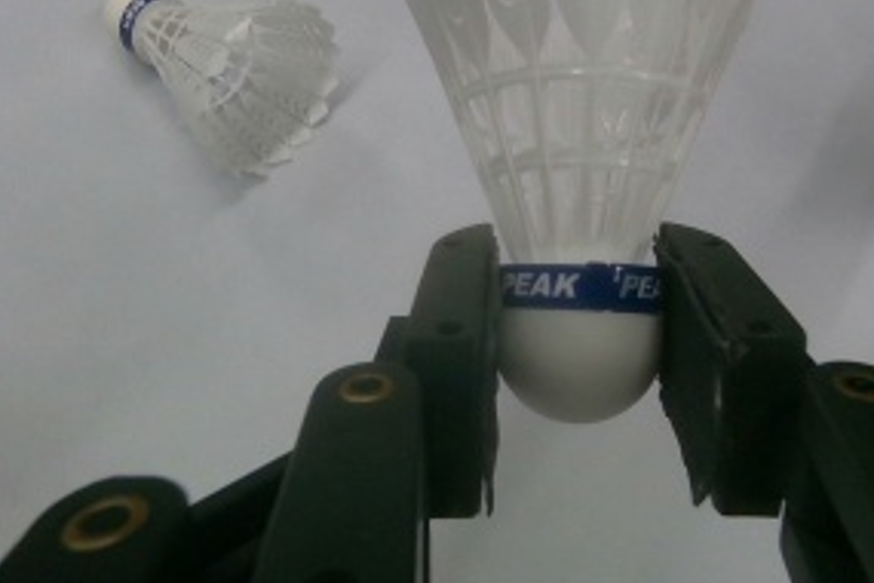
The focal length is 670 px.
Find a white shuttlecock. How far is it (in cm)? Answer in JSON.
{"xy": [243, 59], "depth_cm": 20.8}
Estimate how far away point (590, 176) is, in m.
0.078
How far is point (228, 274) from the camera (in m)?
0.231
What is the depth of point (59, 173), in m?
0.228
